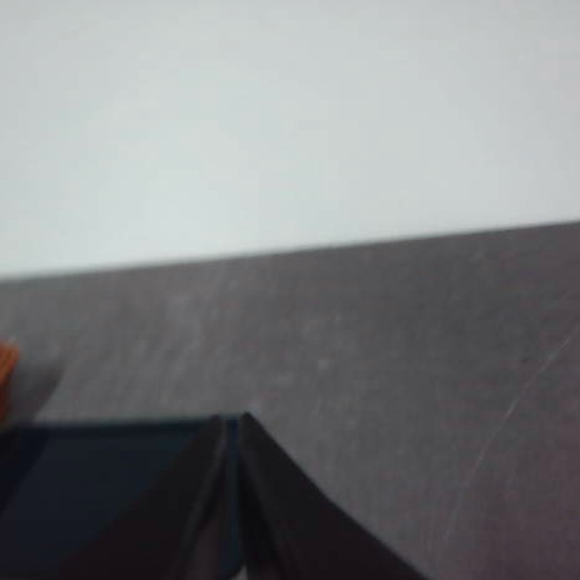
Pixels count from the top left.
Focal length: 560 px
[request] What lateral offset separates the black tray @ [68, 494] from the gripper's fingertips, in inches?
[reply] left by 5.4 inches
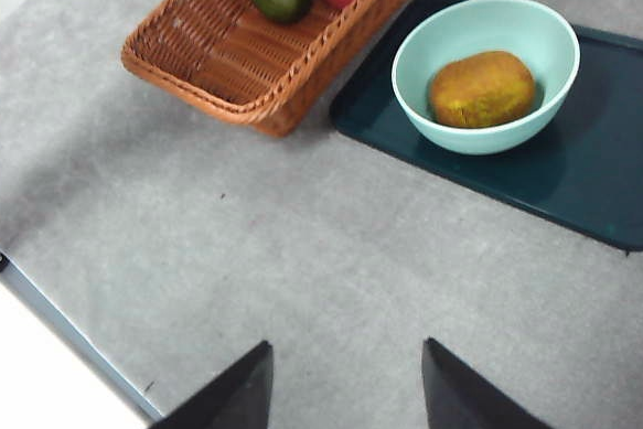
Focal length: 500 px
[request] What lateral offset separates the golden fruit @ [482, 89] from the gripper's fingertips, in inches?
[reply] right by 3.6 inches
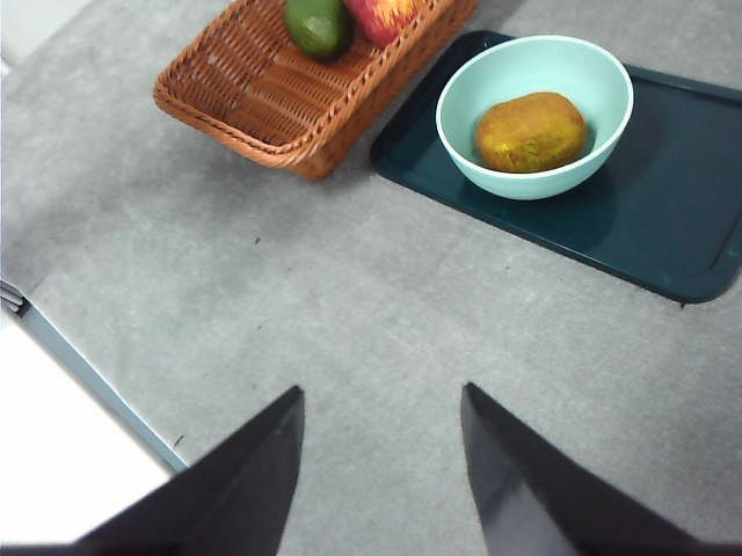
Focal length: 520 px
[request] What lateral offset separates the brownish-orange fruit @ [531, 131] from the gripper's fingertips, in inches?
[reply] right by 3.8 inches
